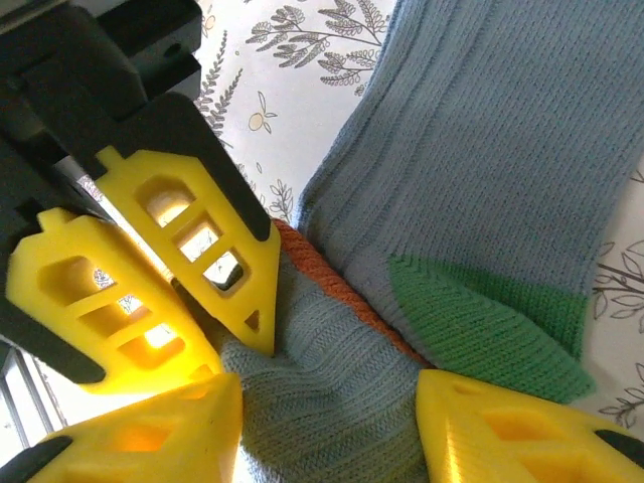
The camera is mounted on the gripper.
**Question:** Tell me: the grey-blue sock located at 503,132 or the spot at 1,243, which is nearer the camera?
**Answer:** the spot at 1,243

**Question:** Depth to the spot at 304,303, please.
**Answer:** roughly 4.3 in

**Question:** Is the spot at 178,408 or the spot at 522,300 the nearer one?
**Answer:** the spot at 178,408

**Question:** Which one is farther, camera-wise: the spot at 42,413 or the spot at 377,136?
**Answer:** the spot at 42,413

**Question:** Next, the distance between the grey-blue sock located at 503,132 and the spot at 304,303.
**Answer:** roughly 2.8 in

